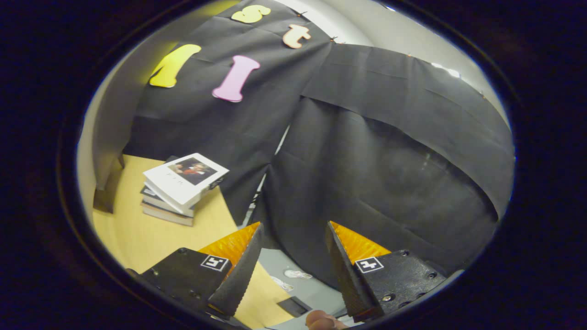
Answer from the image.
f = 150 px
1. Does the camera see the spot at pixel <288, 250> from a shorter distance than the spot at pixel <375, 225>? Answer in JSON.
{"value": false}
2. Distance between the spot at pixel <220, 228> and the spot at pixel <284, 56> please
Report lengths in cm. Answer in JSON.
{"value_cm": 94.0}
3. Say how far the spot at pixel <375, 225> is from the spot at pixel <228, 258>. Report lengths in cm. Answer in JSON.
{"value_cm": 75.6}
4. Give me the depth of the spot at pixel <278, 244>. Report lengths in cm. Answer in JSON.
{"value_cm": 110.4}
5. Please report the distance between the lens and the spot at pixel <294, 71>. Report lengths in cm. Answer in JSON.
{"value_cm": 68.3}
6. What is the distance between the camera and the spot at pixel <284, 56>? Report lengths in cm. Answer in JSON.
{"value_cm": 59.5}
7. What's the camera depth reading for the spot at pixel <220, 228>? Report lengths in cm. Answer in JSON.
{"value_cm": 34.1}
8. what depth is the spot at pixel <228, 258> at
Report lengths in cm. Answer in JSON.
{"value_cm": 7.4}
